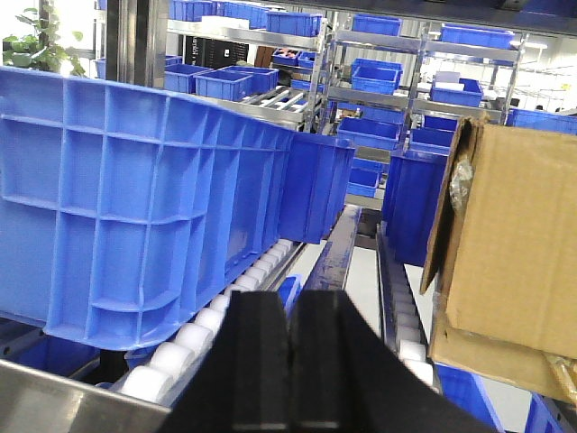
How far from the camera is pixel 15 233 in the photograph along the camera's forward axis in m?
0.314

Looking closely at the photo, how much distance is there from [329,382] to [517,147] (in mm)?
340

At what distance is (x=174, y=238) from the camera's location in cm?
33.4

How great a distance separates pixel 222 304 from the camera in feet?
1.447

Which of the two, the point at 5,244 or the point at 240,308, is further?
the point at 5,244

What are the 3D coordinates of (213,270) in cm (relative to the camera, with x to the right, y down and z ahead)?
(-7.3, 6.6, 43.1)

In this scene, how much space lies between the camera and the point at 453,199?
1.252ft

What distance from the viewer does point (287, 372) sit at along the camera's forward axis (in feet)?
0.268

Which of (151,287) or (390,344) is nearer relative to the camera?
(151,287)

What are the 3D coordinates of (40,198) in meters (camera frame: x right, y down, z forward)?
(-0.170, -0.002, 0.308)

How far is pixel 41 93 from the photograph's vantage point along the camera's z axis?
293mm

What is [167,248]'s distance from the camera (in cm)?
32.8

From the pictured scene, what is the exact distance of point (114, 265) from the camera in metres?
0.308

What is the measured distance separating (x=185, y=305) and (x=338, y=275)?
0.678 feet

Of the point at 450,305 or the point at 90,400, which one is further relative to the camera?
the point at 450,305

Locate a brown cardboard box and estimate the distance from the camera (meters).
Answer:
(505, 244), 0.367 meters

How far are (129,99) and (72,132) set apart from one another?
4.5 centimetres

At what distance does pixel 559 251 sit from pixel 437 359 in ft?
0.448
